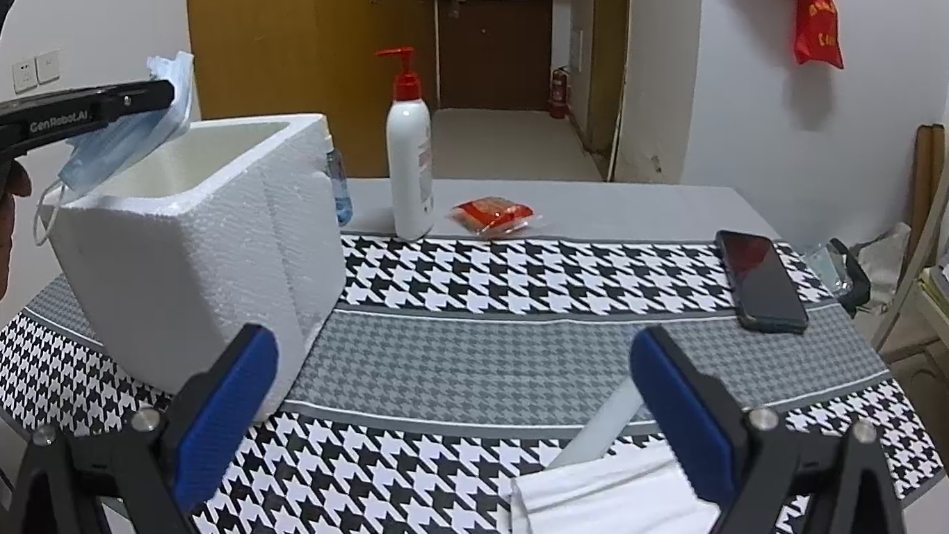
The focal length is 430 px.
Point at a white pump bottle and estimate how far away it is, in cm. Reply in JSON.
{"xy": [410, 164], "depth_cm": 42.2}
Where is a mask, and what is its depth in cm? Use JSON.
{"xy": [118, 149], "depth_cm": 20.4}
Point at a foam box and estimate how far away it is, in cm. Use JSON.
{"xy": [208, 239], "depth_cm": 18.8}
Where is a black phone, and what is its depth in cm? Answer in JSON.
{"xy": [762, 279], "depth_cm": 34.3}
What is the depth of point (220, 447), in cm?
7.1
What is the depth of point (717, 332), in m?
0.306
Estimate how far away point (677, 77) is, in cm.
131.2
